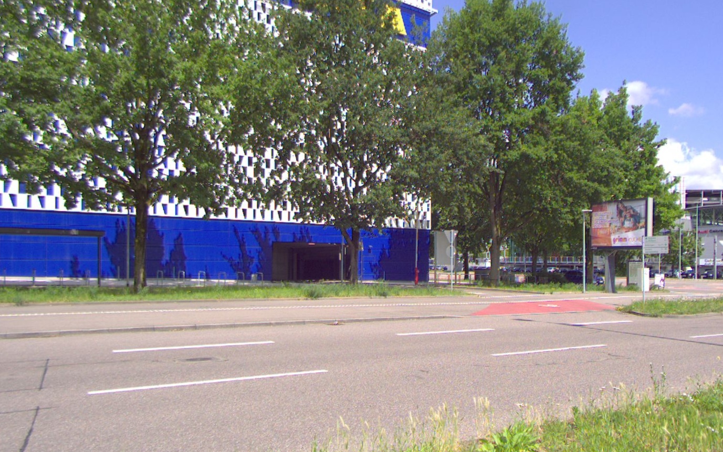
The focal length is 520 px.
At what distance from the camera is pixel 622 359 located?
7.93m

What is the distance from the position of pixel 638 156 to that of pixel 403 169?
25275mm

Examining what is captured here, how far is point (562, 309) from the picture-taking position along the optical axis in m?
19.5

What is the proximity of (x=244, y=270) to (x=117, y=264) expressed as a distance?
28.6 ft

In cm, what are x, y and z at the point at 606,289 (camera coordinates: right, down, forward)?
(1439, 358, 3009)

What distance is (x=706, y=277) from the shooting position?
58483 mm

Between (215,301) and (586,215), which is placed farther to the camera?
(586,215)

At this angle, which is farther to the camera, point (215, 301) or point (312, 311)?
point (215, 301)

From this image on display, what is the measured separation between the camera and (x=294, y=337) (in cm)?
1063

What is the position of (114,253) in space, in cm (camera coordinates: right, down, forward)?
(-1614, 175, 3389)

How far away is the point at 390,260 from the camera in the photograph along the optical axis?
46266mm

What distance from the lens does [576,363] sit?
7663 mm

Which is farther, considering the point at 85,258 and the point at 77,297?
the point at 85,258

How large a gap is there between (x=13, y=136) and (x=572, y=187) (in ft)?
101

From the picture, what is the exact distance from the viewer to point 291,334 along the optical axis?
1114 cm

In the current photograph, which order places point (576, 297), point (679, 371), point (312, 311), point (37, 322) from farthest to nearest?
1. point (576, 297)
2. point (312, 311)
3. point (37, 322)
4. point (679, 371)

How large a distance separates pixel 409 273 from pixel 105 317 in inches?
1419

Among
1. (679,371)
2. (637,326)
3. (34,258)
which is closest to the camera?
(679,371)

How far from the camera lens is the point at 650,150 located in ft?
130

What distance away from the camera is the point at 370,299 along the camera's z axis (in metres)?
20.5

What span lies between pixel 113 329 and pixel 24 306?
16.4ft

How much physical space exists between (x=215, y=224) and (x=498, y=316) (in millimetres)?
26296

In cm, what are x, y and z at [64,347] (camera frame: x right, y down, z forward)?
(-532, 209, 919)
